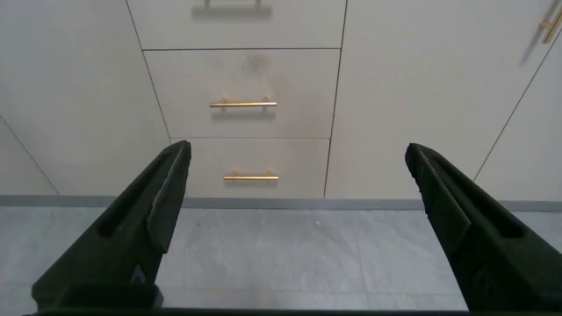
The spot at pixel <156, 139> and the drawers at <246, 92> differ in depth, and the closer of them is the drawers at <246, 92>.
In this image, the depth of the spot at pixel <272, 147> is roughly 31.1 inches.
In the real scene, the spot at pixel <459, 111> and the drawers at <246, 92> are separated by 20.9 inches, point to point.
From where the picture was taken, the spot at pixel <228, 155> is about 32.2 inches away.
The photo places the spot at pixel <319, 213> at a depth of 35.8 inches.
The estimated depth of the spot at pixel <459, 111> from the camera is 27.7 inches.
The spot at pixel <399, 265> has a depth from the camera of 31.1 inches.
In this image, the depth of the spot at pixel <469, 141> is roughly 30.2 inches.
